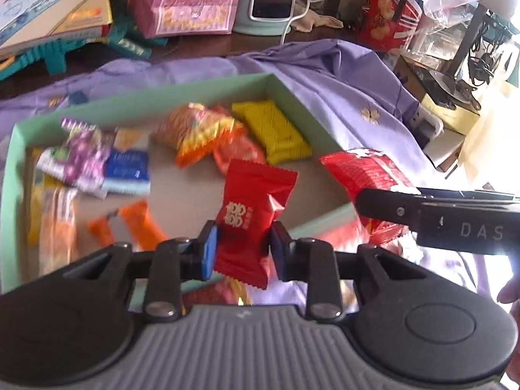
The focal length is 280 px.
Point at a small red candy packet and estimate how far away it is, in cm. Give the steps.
Location: (253, 216)
Edges: (233, 277), (265, 164)
Size in pixels = √((265 - 233)² + (277 - 164)²) = 117 px
Real size ≈ 6.5 cm
Depth = focal length × real size / size in pixels = 280 × 6.5 / 117 = 15.6 cm
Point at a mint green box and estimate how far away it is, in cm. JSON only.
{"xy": [12, 182], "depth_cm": 24.0}
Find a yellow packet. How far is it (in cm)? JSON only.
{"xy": [272, 136], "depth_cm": 37.0}
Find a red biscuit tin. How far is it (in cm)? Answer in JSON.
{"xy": [391, 11], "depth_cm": 65.4}
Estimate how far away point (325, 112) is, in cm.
45.7
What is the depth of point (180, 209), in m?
0.301
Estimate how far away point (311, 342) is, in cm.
4.9
